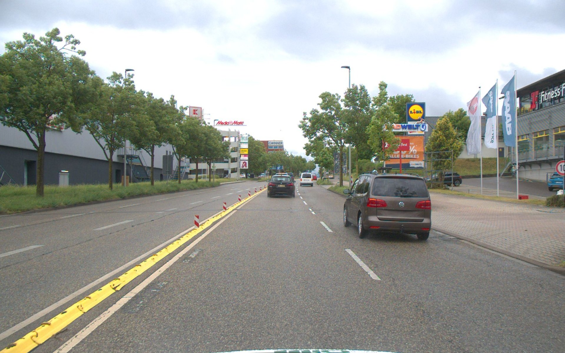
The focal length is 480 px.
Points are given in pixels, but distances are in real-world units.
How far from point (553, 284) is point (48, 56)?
26619 mm

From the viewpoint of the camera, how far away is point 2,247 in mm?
10566

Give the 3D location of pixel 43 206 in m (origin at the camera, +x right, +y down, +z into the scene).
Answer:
(-11.98, 1.54, 23.41)

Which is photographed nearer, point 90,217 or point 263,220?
point 263,220

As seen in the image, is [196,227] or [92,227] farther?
[92,227]

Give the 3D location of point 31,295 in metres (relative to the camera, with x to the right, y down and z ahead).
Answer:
(-3.26, 1.48, 6.04)

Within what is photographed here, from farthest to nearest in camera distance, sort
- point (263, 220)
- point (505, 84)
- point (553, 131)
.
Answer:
point (553, 131) > point (505, 84) > point (263, 220)

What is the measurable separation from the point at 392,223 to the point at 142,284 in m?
6.07

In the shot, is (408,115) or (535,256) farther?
(408,115)

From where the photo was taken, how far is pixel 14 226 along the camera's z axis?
15.6 m

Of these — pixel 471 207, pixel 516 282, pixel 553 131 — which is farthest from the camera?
pixel 553 131

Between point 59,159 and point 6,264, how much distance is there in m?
50.0

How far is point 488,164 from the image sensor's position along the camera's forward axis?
68466 millimetres

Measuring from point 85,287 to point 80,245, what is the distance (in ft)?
14.3

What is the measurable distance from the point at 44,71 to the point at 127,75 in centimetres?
1169

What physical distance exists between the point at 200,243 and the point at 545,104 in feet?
169

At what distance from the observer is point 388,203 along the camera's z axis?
35.7ft

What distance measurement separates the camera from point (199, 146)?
63615 millimetres

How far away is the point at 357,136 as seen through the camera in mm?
34621

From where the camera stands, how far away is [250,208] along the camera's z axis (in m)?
20.7

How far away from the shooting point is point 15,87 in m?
24.0

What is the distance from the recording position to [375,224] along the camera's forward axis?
10872 mm

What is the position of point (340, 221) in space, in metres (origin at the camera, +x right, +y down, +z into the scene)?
(1.72, 1.49, 15.46)
